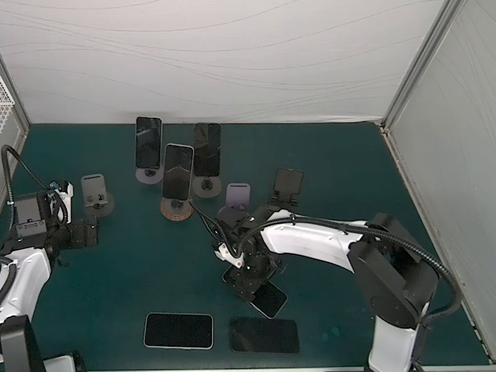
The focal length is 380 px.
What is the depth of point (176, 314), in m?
0.852
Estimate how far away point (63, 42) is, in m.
1.040
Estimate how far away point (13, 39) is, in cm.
103.7
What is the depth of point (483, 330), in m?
0.888
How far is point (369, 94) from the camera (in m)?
1.199
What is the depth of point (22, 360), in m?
0.422
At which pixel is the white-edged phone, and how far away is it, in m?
(184, 331), 0.813 m
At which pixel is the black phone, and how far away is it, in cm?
(248, 333), 82.3 cm
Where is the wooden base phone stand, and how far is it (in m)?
(176, 210), 1.037 m
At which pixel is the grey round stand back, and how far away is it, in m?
(204, 187), 1.096 m
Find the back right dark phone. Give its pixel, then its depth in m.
(207, 140), 1.008 m
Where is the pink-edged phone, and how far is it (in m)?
(179, 160), 0.944 m
